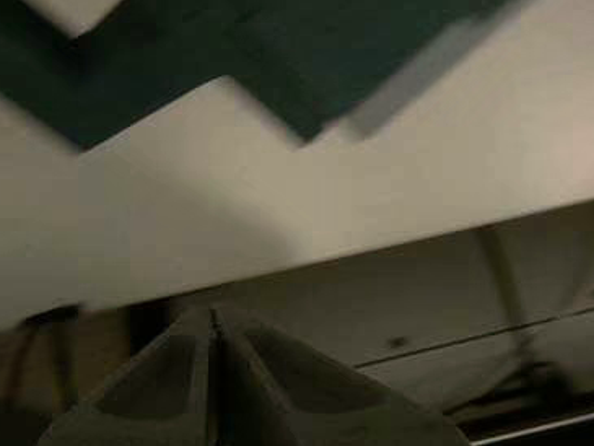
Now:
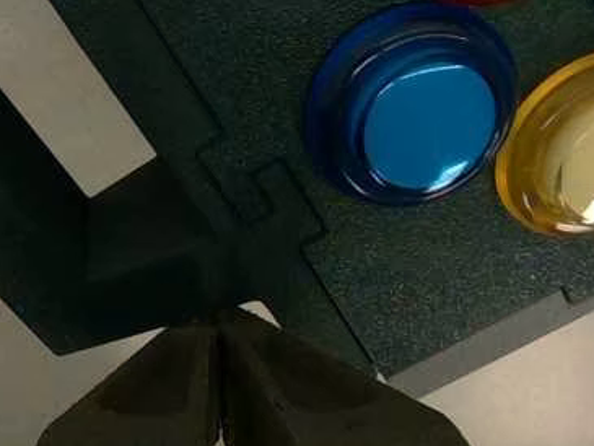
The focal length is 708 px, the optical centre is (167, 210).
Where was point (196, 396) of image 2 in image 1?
on the gripper
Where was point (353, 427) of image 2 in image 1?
on the gripper
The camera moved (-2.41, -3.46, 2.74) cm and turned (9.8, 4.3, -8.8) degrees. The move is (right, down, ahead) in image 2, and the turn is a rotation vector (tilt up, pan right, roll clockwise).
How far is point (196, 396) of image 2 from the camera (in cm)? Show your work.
Match in image 1: it moves with the camera, so can't triangulate
Depth ≈ 9.5 cm
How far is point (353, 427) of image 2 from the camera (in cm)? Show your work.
Match in image 1: it moves with the camera, so can't triangulate
Depth ≈ 8.4 cm
